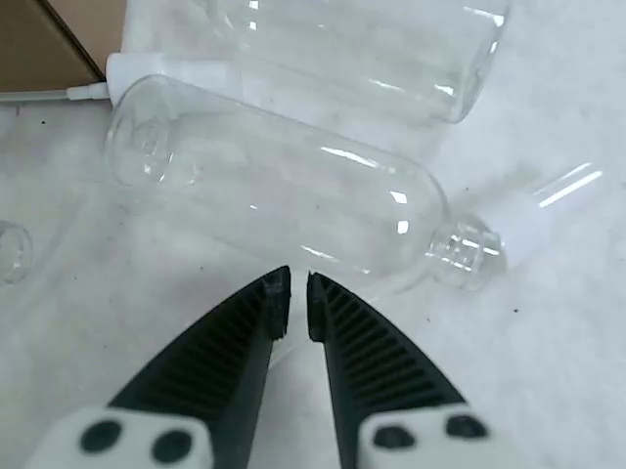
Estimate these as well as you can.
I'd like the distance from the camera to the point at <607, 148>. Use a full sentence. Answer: The z-distance from the camera to the point at <607, 148> is 166 millimetres.
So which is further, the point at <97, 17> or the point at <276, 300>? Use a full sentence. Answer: In this photo, of the point at <97, 17> and the point at <276, 300>, the more distant one is the point at <97, 17>.
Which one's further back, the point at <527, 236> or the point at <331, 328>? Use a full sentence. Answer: Of the point at <527, 236> and the point at <331, 328>, the one sitting further away is the point at <527, 236>.
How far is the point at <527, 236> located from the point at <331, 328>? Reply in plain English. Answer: Straight-line distance, the point at <527, 236> to the point at <331, 328>: 85 millimetres.
